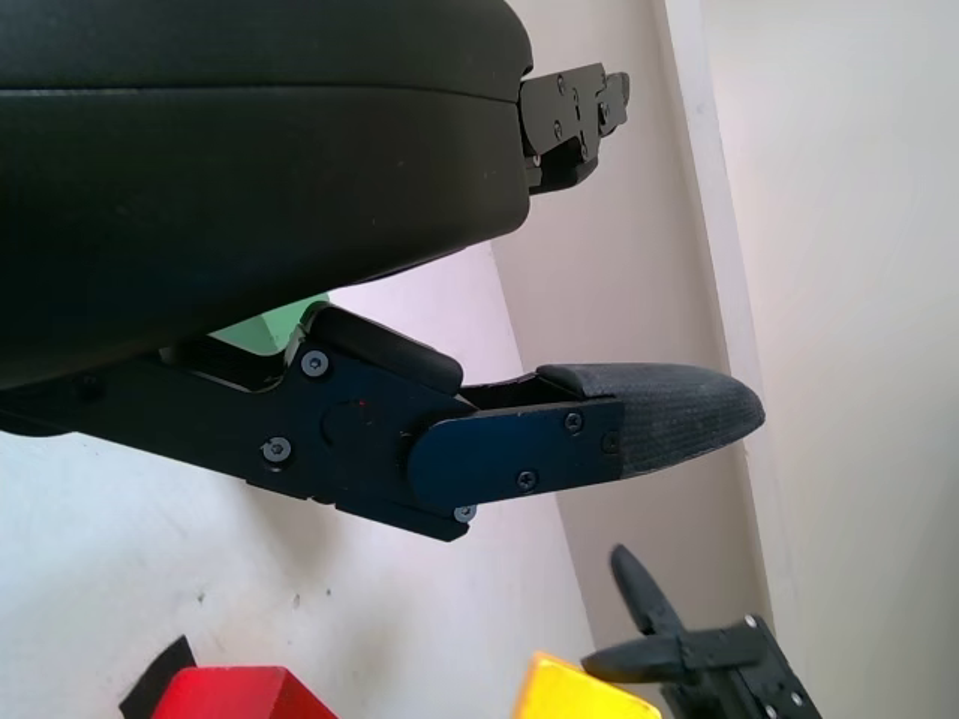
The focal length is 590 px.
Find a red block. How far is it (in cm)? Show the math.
Position in the image: (207, 692)
Edges: (165, 692), (309, 692)
Size in the image = 309 - 165 = 144 px
Physical size: about 4.9 cm
Depth = focal length * physical size / size in the image = 590 * 4.9 / 144 = 20.1 cm
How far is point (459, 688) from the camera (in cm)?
39.2
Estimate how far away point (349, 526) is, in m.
0.315
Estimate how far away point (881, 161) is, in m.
0.528
